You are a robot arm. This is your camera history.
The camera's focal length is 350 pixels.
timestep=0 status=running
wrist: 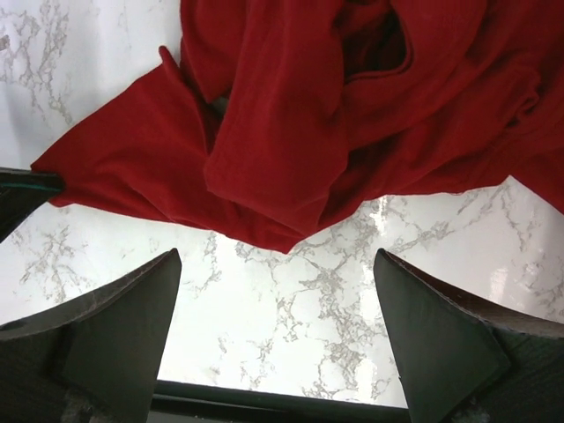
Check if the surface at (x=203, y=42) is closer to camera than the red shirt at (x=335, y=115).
no
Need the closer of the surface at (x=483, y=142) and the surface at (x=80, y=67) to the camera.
the surface at (x=483, y=142)
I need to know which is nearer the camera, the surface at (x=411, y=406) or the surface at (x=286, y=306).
the surface at (x=411, y=406)
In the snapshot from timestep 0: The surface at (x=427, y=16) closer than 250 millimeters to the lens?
yes
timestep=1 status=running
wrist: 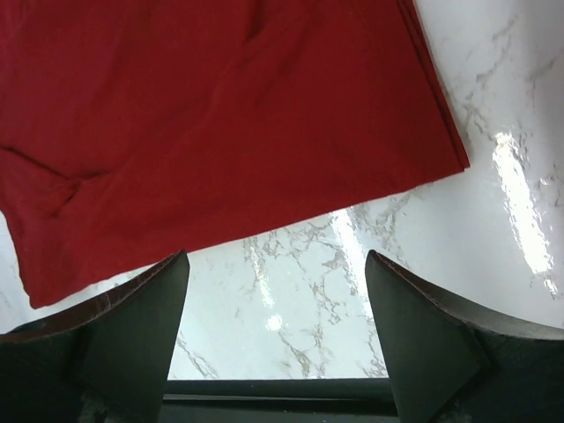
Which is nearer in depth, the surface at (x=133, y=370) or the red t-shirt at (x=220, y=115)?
the surface at (x=133, y=370)
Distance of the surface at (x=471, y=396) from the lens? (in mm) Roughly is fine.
68 millimeters
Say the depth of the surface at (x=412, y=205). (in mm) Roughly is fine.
258 millimeters
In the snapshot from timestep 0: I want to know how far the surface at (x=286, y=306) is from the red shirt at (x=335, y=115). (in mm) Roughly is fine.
173 millimeters
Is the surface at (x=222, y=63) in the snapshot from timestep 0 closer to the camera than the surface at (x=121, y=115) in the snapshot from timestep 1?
yes
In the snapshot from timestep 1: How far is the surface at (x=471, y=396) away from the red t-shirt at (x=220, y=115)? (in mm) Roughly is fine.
288 millimeters
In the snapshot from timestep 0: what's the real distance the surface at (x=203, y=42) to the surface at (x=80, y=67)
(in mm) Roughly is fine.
119 millimeters
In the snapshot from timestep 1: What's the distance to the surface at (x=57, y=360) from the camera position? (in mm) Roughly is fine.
62 millimeters
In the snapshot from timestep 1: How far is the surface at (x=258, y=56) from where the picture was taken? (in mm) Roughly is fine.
282 millimeters
